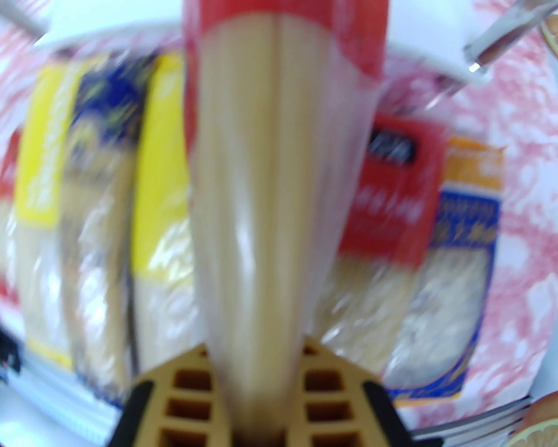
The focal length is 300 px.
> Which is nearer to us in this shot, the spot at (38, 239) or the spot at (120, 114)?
the spot at (120, 114)
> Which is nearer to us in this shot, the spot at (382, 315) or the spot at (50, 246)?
the spot at (382, 315)
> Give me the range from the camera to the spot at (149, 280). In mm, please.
about 185 mm
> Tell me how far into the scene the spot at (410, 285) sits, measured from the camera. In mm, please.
about 175 mm
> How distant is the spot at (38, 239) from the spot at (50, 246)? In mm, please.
about 17 mm
